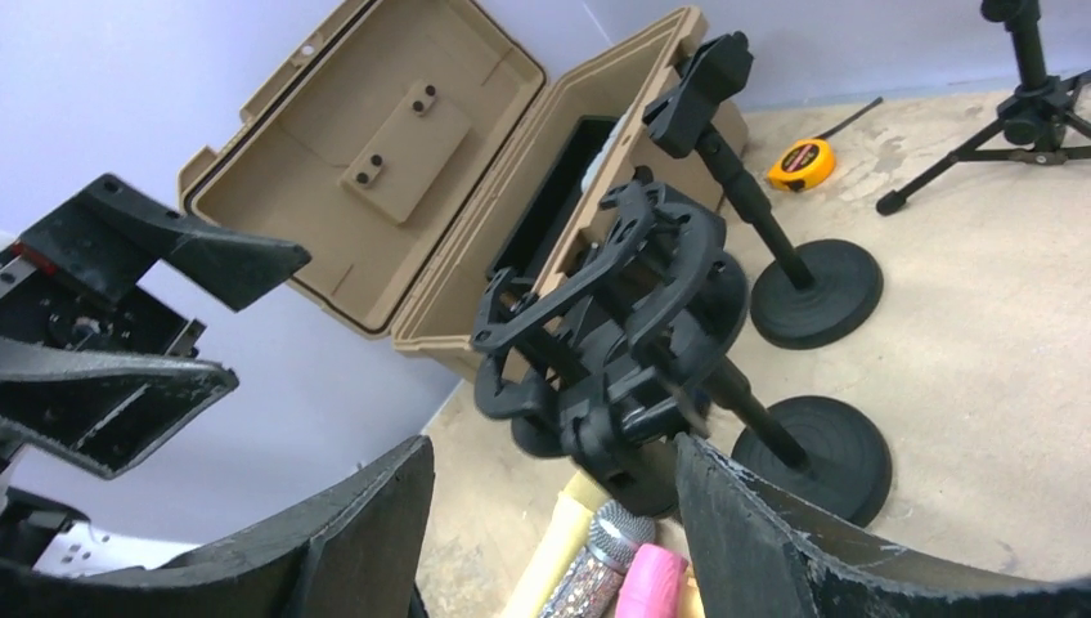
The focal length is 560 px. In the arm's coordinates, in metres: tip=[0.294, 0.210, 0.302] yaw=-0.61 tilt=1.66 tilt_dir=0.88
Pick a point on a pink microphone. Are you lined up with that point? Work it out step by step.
Pink microphone: at (656, 572)
Where the gripper would land, going straight down: below the image
Offset right in the image ≈ -0.118 m
Offset up in the image ≈ 0.089 m
Image right, in the arm's axes = (cos(yaw), sin(yaw)) = (cos(-0.61), sin(-0.61)) = (0.820, -0.573)
Image up, in the arm's axes = (-sin(yaw), cos(yaw)) = (0.573, 0.820)
Move = offset right × image right + offset up × image up = -0.118 × (0.820, -0.573) + 0.089 × (0.573, 0.820) = (-0.046, 0.141) m
Goal = tip + move = (0.294, 0.210) + (-0.046, 0.141) = (0.248, 0.351) m
Length of the move = √((-0.046)² + 0.141²) = 0.148 m
Lined up (within 0.02 m)? 0.148 ≥ 0.02, so no
